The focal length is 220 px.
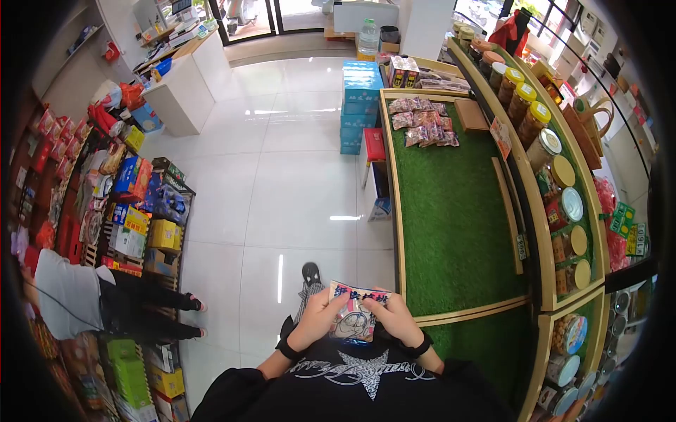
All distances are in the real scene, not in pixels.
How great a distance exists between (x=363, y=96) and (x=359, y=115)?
17.7cm

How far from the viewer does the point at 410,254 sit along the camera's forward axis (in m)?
0.81

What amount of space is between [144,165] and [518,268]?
7.059 feet

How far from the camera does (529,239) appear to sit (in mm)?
670

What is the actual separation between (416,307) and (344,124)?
1.19m

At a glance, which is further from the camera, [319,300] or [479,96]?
[479,96]

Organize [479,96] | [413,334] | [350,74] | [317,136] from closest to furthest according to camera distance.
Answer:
1. [413,334]
2. [479,96]
3. [350,74]
4. [317,136]

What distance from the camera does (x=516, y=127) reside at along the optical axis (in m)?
0.46

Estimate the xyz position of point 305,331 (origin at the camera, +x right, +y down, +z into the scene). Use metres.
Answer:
(-0.049, 0.201, 0.304)

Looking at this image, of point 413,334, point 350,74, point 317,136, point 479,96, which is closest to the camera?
point 413,334

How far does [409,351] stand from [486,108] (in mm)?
812

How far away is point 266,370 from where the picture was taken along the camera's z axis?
0.28 meters

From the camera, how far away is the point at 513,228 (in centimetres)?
73.6

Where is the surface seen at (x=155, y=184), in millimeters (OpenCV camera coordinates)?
(-1219, -151, 1074)

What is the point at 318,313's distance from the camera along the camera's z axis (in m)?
0.31

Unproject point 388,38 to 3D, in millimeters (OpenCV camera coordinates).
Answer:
(592, -1895, 1826)

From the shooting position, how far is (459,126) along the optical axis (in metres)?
0.99

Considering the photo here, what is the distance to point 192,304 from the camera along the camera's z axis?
3.850 feet

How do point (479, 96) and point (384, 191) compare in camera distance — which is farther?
point (384, 191)

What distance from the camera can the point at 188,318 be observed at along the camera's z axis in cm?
116.9

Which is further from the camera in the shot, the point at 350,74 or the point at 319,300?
the point at 350,74

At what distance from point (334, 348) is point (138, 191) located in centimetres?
140.0

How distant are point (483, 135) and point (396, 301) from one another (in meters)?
1.12
